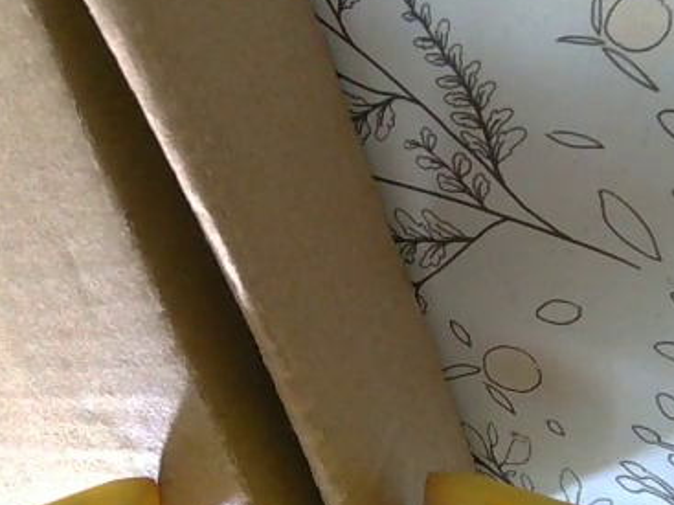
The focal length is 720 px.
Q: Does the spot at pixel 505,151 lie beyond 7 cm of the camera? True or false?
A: true
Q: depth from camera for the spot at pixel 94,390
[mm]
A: about 90 mm
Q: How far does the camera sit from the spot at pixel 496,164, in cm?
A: about 9.9 cm
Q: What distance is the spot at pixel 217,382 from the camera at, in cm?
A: about 8.4 cm
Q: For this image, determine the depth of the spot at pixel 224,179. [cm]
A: about 7.4 cm
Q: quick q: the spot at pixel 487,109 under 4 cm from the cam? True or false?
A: false
